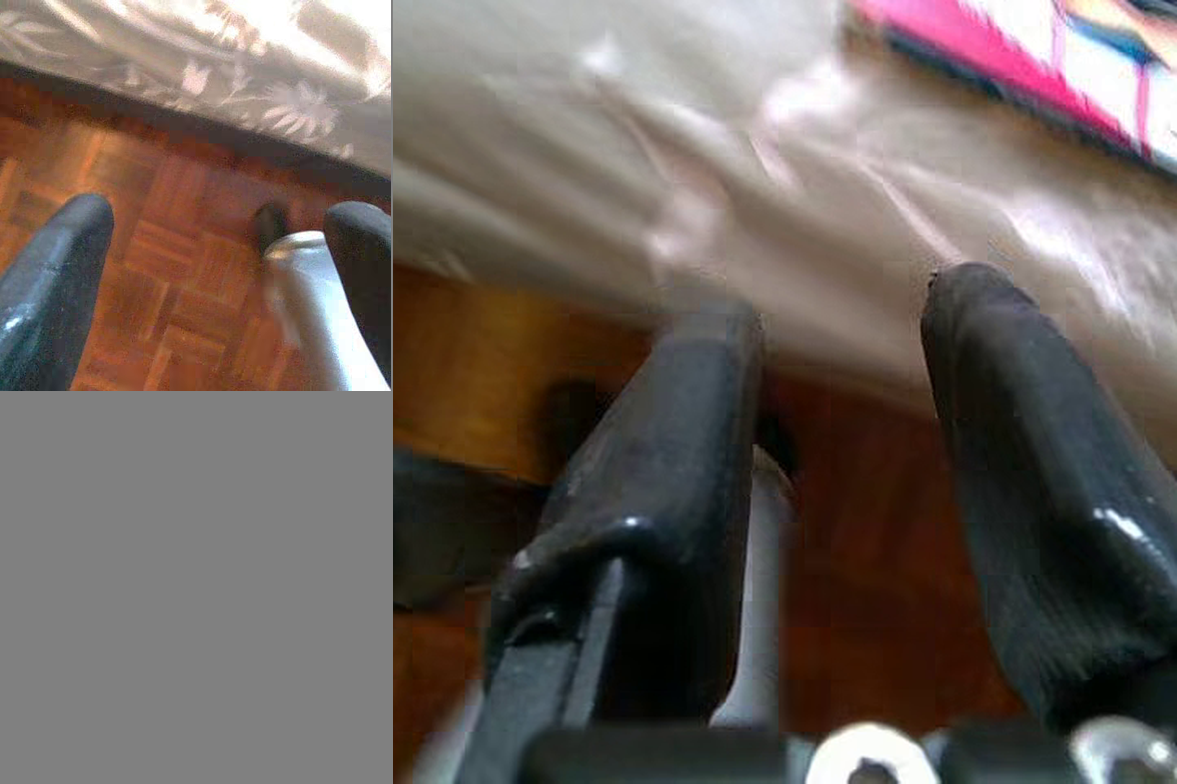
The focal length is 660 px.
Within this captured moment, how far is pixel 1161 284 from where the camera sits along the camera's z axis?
0.722 ft

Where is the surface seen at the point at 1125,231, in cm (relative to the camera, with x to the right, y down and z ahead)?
(11.9, -5.6, 22.0)

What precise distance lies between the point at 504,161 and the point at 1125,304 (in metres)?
0.238

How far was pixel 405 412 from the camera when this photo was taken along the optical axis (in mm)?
877

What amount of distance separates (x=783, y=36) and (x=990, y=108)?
0.078m

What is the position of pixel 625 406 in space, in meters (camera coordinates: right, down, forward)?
(-0.016, 0.001, 0.068)

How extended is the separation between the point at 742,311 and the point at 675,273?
0.186 meters

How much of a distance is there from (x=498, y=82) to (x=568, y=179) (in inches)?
1.60

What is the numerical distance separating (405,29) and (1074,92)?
0.242 metres

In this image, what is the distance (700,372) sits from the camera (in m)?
0.069

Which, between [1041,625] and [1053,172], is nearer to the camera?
[1041,625]

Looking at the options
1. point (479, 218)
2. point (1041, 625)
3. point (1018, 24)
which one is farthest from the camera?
point (479, 218)

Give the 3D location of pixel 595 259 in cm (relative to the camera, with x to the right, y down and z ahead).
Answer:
(-7.9, -5.5, 27.4)

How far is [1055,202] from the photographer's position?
0.728ft

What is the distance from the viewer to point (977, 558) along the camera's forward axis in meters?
0.074

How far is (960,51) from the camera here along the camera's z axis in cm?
22.0

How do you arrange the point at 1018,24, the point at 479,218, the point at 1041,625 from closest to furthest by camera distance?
the point at 1041,625 → the point at 1018,24 → the point at 479,218

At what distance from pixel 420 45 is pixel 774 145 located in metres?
0.137

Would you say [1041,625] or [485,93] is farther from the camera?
[485,93]

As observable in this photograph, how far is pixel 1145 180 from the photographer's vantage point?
8.63 inches

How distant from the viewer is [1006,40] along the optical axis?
21.8cm

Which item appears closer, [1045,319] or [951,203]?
[1045,319]

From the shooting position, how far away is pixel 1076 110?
215 mm
